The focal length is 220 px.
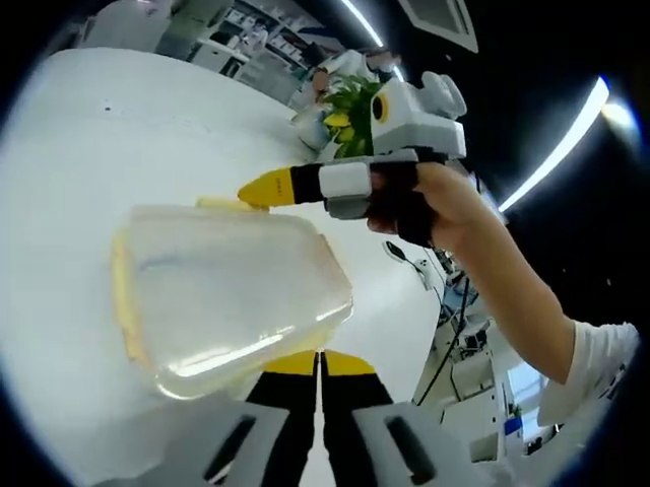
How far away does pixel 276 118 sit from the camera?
0.641m

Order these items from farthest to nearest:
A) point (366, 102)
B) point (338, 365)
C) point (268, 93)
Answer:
point (268, 93) > point (366, 102) > point (338, 365)

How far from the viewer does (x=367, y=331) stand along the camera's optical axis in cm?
30.3

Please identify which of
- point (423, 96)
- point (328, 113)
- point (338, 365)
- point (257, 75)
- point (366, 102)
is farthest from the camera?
point (257, 75)

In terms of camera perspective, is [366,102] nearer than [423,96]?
No

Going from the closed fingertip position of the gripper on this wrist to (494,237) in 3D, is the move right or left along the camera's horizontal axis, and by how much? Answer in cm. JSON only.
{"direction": "right", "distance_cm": 13.2}

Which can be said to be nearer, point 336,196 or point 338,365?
point 338,365

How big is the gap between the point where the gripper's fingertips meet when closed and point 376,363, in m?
0.202

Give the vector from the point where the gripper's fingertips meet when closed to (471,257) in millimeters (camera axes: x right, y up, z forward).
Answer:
(122, 46, 16)

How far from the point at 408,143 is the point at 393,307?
35.9 cm

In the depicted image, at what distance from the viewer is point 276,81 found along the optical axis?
190.7 cm

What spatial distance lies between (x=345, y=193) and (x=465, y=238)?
103 mm

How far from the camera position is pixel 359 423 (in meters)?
0.049

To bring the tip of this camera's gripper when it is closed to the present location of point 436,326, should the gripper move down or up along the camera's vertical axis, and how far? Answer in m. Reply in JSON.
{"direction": "down", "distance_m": 0.179}

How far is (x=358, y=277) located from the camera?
379 mm

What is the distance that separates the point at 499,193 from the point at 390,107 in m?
4.815

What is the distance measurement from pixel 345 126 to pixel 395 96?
36.6 cm

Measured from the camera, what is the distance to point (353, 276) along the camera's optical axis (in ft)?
1.210

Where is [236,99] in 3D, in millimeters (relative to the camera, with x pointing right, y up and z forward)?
(-259, 461, 493)

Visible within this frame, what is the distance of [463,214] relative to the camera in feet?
0.425

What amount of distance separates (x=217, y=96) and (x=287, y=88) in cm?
224.4

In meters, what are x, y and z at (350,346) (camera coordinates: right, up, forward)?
(0.038, -0.123, 0.258)

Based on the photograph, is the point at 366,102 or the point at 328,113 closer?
the point at 366,102

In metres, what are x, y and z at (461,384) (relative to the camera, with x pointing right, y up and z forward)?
(1.870, -1.769, 1.993)

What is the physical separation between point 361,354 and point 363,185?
0.749 feet

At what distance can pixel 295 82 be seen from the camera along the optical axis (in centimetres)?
201.2

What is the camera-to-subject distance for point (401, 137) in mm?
130
